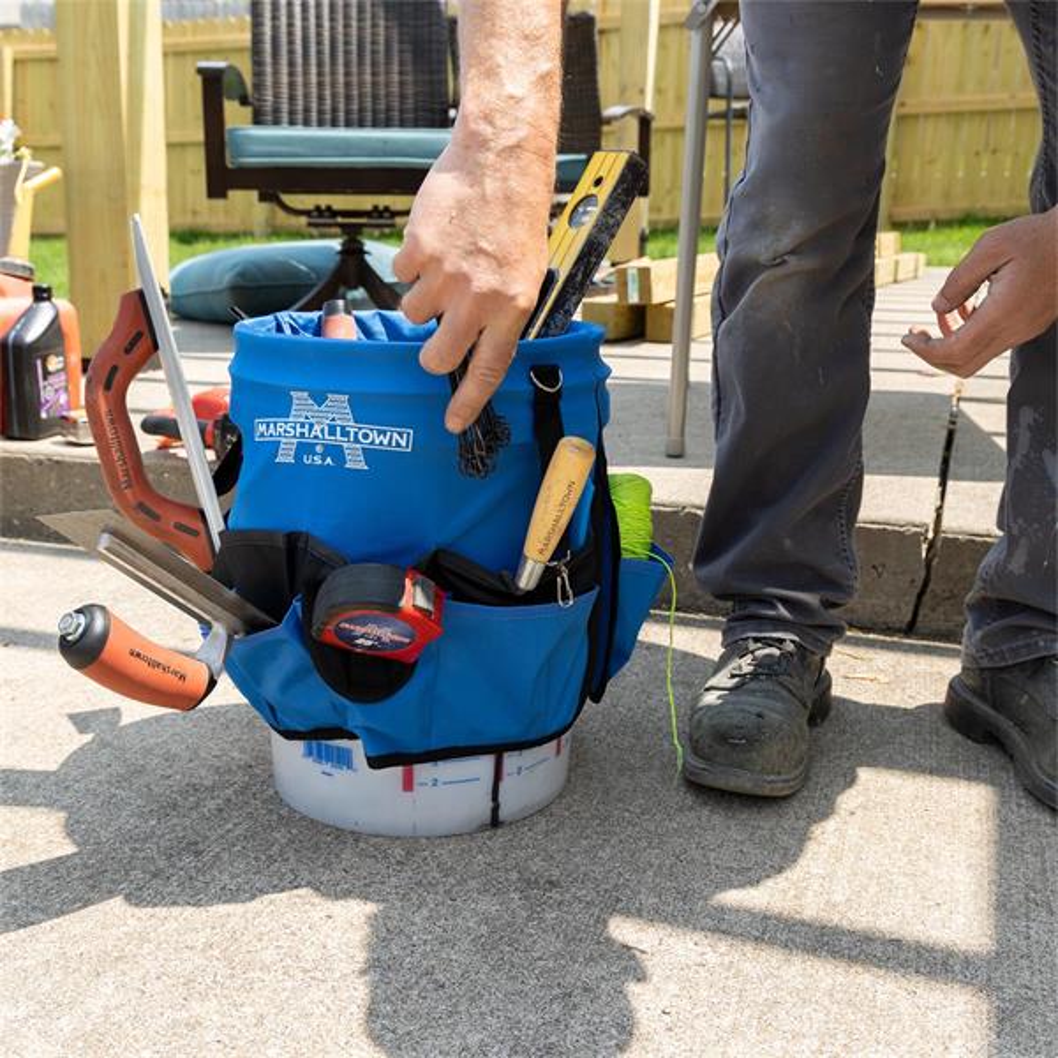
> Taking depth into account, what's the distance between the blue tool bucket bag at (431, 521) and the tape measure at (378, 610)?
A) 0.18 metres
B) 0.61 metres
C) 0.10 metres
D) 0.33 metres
C) 0.10 metres
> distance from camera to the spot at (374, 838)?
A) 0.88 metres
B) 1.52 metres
B) 1.52 metres
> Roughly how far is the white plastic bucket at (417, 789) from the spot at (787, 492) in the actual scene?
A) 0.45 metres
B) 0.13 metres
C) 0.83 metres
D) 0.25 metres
A) 0.45 metres
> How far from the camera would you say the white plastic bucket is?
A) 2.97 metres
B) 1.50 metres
B) 1.50 metres
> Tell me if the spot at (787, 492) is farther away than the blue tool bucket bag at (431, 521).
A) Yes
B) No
A) Yes
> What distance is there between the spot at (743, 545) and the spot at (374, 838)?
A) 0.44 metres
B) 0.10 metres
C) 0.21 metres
A) 0.44 metres
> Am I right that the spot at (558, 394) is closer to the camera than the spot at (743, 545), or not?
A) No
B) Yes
B) Yes
